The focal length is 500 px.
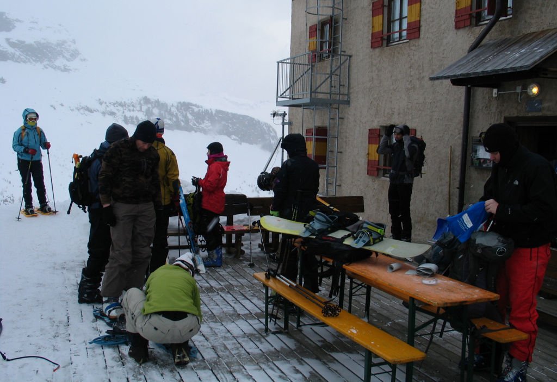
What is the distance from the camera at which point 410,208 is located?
9891 millimetres

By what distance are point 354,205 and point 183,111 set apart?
5571cm

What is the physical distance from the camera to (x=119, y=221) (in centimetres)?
519

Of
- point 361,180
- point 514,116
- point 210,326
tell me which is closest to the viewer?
point 210,326

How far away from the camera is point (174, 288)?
13.2 ft

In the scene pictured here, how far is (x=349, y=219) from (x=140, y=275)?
2399 mm

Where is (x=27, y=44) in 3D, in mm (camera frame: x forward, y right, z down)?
(73625, -37199, -21763)

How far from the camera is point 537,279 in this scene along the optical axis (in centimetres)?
388

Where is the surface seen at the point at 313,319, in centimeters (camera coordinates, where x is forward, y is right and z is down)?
(547, 39, 141)

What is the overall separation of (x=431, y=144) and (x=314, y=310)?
600cm

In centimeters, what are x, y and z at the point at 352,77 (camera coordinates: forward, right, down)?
(1184, 176, -271)

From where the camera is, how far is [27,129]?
408 inches

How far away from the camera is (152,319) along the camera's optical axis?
3922mm

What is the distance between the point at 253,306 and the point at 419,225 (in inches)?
194

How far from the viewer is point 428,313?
409 centimetres

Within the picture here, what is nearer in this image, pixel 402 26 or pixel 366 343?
pixel 366 343

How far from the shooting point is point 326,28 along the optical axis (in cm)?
1316

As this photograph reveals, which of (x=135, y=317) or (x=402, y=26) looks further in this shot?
(x=402, y=26)

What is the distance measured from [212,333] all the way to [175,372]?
2.97 feet

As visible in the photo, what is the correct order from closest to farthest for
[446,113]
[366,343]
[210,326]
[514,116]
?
1. [366,343]
2. [210,326]
3. [514,116]
4. [446,113]

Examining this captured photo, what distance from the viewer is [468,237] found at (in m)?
4.09

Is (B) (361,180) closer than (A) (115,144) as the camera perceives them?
No

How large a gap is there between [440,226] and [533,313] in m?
0.99
